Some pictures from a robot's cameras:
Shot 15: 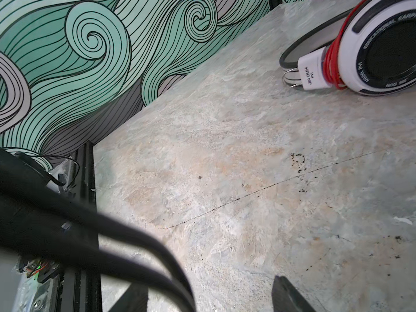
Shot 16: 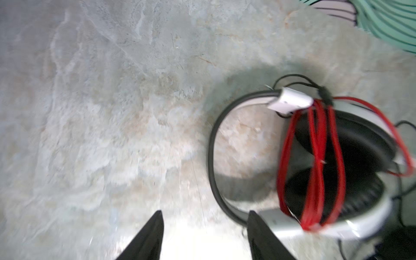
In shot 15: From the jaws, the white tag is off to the right as seen in the photo.
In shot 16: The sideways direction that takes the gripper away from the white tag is left.
